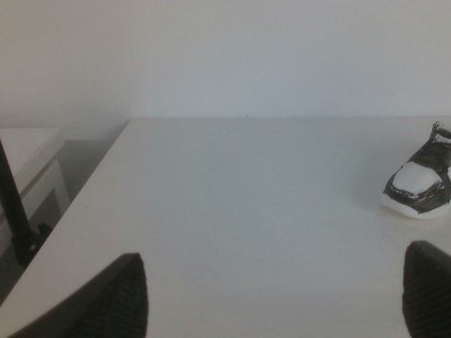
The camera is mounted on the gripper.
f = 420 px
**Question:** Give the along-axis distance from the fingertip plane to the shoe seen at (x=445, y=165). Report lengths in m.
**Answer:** Estimated 0.279 m.

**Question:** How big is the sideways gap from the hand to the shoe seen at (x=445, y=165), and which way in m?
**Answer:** I'd say 0.168 m right.

